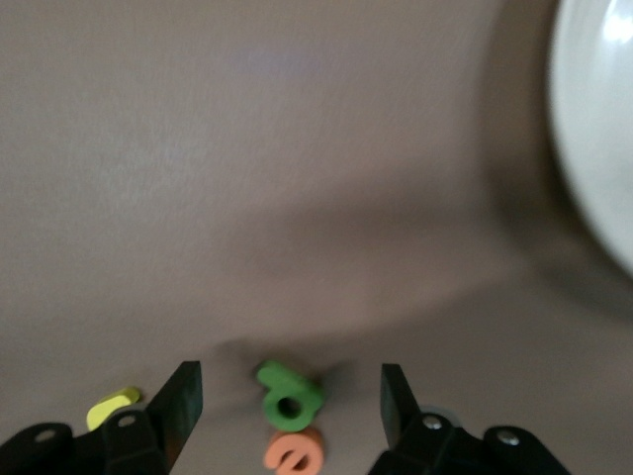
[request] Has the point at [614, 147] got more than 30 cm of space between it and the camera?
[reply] No.
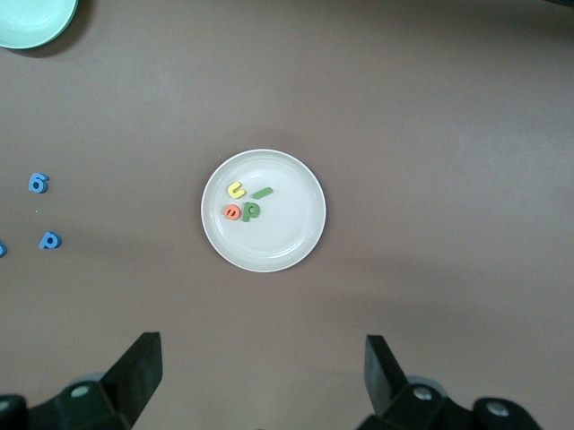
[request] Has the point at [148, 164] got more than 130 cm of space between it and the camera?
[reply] No.
